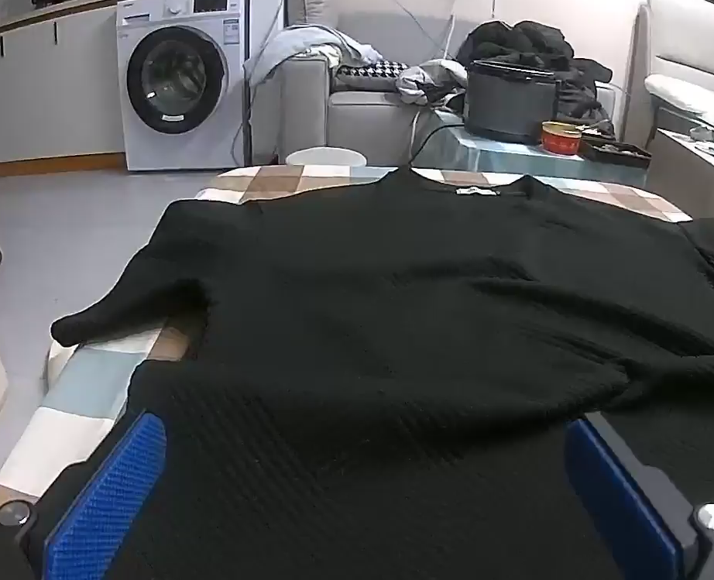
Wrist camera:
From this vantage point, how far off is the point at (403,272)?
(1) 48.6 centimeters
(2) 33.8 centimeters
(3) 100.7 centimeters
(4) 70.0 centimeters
(1)
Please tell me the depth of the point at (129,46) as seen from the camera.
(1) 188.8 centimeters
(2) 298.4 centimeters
(1)
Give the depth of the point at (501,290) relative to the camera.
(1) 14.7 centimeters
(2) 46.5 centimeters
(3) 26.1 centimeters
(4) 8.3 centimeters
(2)
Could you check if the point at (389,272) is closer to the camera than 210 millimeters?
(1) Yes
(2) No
(2)
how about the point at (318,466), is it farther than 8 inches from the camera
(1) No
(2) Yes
(2)
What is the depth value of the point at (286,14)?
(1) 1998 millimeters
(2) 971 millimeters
(1)
